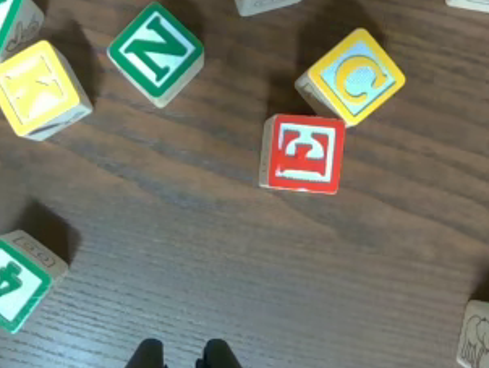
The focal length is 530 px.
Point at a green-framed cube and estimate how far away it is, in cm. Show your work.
Pixel: (154, 52)
Opposite edges: (132, 81), (186, 27)
Size in the image = sqrt((186 - 132)**2 + (81 - 27)**2) = 76 px
Real size ~ 3.1 cm
Distance from the camera = focal length * real size / size in the image = 530 * 3.1 / 76 = 21.6 cm
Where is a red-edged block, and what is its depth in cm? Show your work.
Pixel: (301, 145)
Opposite edges: (263, 149), (342, 157)
Size in the image = sqrt((342 - 263)**2 + (157 - 149)**2) = 79 px
Real size ~ 3.2 cm
Distance from the camera = focal length * real size / size in the image = 530 * 3.2 / 79 = 21.5 cm
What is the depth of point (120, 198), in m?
0.245
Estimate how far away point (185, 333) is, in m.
0.245
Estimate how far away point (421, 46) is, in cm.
24.1
